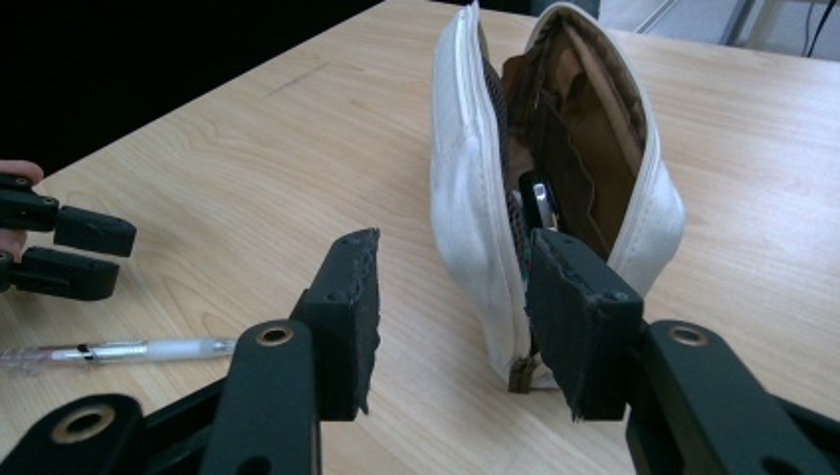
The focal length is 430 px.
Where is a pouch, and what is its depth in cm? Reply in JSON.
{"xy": [557, 121], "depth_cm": 24.9}
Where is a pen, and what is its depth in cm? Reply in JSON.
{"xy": [187, 349], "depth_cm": 22.9}
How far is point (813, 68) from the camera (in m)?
0.359
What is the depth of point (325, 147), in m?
0.362
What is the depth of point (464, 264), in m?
0.148
